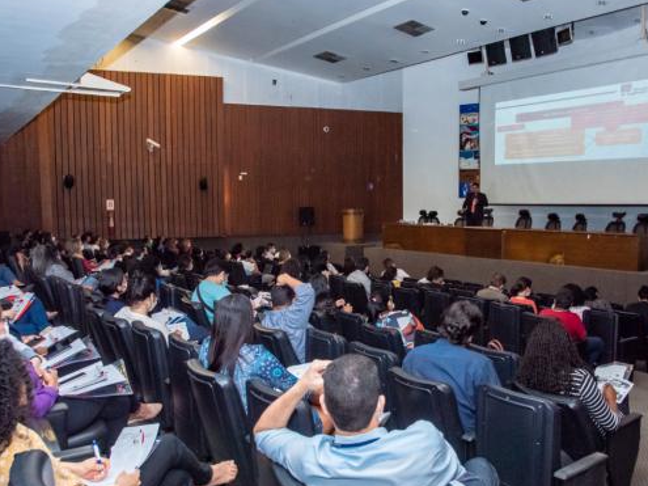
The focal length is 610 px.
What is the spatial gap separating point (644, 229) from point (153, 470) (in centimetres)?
1038

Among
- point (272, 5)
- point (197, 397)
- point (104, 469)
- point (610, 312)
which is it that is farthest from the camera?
point (272, 5)

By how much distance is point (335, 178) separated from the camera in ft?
55.6

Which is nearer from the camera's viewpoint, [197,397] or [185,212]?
[197,397]

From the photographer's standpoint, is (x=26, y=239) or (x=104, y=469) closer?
(x=104, y=469)

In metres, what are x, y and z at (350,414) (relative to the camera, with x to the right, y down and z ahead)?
(0.08, 0.50, 1.79)

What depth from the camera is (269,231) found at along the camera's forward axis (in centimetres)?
1616

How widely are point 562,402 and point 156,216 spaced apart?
1356cm

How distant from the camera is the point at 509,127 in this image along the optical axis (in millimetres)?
12877

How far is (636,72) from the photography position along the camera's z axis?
1041 cm

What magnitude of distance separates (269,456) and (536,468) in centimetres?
123

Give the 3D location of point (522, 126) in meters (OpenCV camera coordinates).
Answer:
(4.16, -2.43, 12.60)

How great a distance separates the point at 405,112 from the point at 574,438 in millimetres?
14386

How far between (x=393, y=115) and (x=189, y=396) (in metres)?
15.3

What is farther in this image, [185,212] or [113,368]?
[185,212]

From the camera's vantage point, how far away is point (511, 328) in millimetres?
5489

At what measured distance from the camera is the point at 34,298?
518 cm

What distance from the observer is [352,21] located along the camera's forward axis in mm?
11983

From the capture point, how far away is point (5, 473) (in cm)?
181

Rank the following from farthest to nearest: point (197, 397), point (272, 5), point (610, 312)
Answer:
point (272, 5) > point (610, 312) > point (197, 397)

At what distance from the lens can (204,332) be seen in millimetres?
4373

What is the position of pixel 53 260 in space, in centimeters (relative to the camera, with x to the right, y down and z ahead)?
(-324, 21, 757)

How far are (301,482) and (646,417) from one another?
3.55 meters
